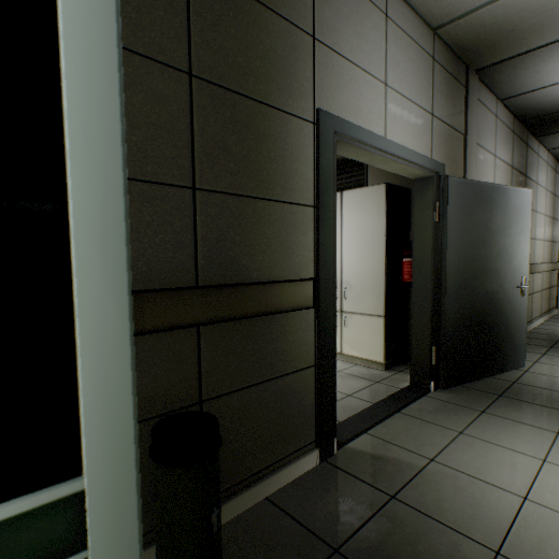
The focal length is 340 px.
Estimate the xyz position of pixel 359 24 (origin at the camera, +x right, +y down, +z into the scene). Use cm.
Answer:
(54, -172, 234)

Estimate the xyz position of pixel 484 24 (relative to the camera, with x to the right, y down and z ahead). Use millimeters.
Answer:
(1752, -2182, 2974)

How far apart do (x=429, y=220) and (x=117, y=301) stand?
324cm

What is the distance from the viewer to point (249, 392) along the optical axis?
1.80 metres

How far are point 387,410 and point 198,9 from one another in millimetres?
2940

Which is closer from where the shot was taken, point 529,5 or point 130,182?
point 130,182

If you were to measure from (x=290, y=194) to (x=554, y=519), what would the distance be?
2.14 meters

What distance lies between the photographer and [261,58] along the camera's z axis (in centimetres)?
178

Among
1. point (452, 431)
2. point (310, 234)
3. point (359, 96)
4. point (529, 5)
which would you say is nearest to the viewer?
point (310, 234)

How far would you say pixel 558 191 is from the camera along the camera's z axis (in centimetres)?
754

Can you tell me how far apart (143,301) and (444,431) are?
2392mm

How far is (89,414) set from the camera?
521mm

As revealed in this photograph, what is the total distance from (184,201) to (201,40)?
724 millimetres

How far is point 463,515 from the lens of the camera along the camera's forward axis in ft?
5.64

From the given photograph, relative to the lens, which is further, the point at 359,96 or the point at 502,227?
the point at 502,227

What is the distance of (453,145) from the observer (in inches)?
138

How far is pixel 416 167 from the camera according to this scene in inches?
117

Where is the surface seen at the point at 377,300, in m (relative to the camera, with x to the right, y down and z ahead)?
(1.13, 0.24, 3.93)

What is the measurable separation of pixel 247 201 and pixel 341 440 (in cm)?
177

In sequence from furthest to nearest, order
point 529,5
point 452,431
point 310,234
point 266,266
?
point 529,5 > point 452,431 > point 310,234 > point 266,266

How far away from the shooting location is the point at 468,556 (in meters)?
1.48

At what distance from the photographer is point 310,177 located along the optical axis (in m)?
2.06

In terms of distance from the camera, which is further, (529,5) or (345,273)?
(345,273)
